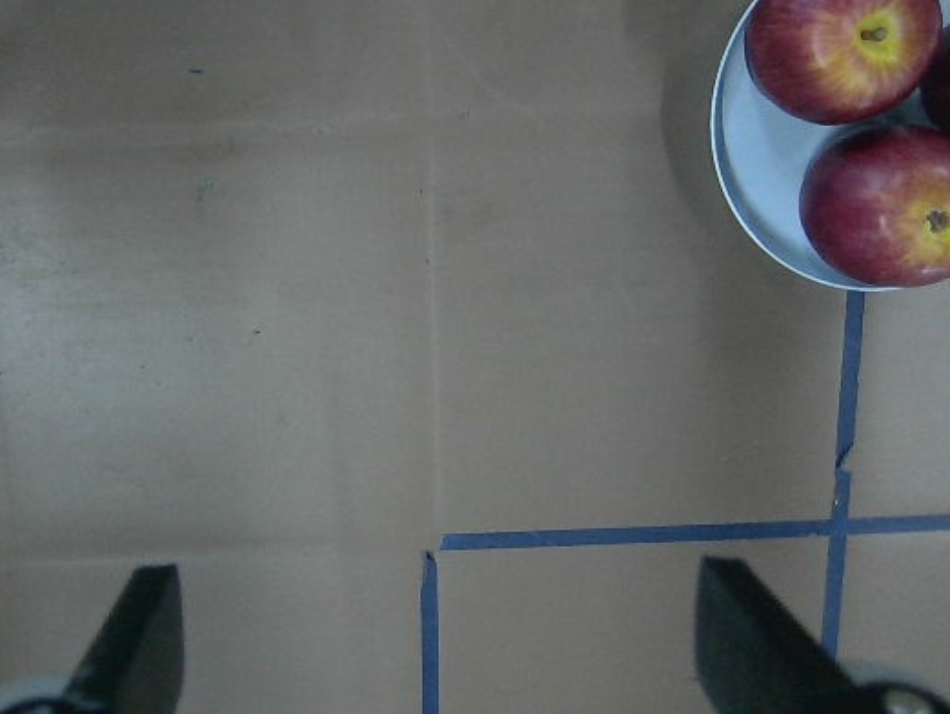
- From the camera's view, if a tape measure were pulled out from the gripper to reach the apple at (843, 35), which way would it extend, left or right?
- Right.
- In which direction, left or right, would the apple travel across the frame if it were taken away from the middle?
- Right.
- To move the plate at (765, 148) farther from the frame's centre, would a right or left pan of the camera help?
- Left.
